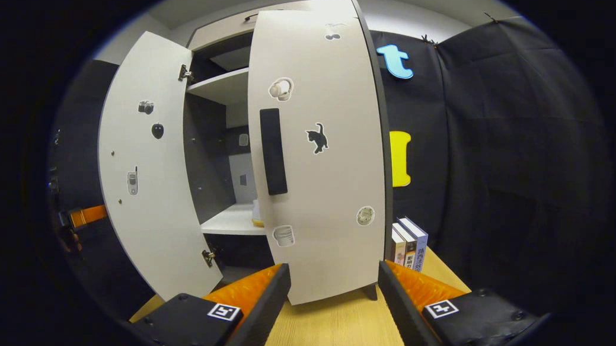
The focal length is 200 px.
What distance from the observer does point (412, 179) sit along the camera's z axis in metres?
0.895

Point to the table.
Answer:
(335,330)

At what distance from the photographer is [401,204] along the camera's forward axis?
0.906 meters

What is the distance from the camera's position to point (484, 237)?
60.1 centimetres

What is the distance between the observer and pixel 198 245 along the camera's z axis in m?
0.423

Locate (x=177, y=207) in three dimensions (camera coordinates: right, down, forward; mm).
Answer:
(-329, 91, 381)

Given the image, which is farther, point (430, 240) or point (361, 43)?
point (430, 240)

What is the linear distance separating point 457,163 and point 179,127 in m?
1.255

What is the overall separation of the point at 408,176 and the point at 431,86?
0.633m

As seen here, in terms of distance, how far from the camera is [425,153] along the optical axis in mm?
880

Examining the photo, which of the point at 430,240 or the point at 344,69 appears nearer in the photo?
the point at 344,69

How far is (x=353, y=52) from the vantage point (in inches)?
12.98

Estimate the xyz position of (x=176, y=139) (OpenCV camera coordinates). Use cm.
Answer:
(-34.5, -10.1, 40.0)

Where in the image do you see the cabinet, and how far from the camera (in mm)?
[229,90], 508 mm

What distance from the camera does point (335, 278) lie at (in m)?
0.389

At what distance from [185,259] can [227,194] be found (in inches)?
13.75

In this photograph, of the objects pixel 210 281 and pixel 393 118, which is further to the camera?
pixel 393 118

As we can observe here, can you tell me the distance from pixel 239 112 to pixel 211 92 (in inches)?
7.78

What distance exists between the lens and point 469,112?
670 millimetres
